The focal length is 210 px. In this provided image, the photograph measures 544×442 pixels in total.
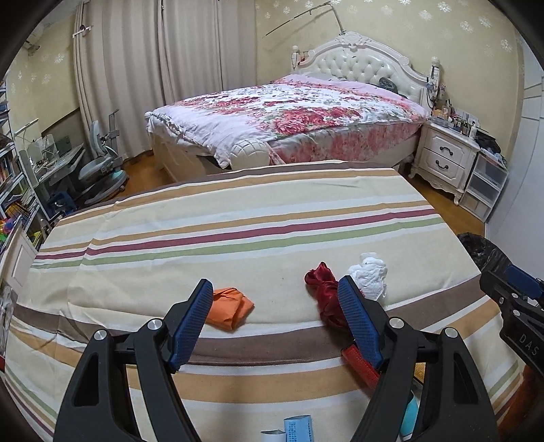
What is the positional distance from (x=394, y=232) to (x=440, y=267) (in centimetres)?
7.4

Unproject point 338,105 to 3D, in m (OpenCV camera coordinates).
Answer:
(0.303, -0.587, 0.838)

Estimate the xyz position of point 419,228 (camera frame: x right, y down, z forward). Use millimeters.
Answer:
(189, 0, 226)

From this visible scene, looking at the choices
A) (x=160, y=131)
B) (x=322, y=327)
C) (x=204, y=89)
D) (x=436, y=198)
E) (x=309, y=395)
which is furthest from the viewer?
(x=204, y=89)

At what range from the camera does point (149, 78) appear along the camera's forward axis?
5.373 feet

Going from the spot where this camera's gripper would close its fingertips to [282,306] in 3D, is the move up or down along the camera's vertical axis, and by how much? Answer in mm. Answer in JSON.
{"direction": "down", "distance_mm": 33}

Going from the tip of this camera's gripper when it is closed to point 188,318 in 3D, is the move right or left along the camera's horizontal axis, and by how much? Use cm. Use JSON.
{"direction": "left", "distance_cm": 3.7}

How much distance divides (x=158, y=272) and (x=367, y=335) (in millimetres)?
210

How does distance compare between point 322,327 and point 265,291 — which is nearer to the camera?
point 322,327

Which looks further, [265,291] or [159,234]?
[159,234]

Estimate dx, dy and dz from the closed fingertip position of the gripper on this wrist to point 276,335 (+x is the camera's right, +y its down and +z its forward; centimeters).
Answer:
(0.2, 5.1, 2.3)

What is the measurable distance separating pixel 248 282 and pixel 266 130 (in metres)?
0.460

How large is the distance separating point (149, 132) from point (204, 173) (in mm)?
1259

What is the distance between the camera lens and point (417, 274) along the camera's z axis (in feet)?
0.590

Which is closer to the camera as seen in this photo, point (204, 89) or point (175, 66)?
point (175, 66)

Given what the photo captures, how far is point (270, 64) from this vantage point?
245.2 centimetres

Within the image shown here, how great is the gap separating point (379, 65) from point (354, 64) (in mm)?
310

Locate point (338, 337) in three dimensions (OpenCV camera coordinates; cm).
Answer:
(5.1, 8.8, 14.7)

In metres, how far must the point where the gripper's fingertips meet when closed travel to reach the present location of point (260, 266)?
0.075

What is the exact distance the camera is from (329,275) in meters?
0.167

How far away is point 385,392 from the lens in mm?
40

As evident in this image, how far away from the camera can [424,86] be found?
120.3 cm

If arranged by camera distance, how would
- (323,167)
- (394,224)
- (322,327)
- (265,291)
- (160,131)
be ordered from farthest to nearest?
1. (160,131)
2. (323,167)
3. (394,224)
4. (265,291)
5. (322,327)

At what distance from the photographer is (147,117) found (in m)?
1.444

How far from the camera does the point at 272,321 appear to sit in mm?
162

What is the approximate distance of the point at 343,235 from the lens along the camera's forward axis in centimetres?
22.7

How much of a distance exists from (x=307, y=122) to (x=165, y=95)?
2.305 meters
